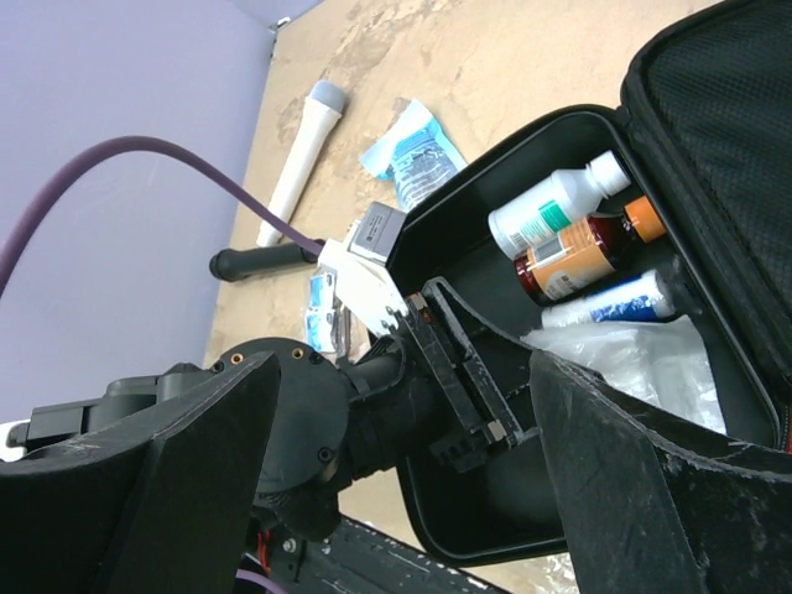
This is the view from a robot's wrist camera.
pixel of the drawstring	Not in the image.
the white bottle at (x=551, y=210) offset left or right of the fingertips	105 millimeters right.
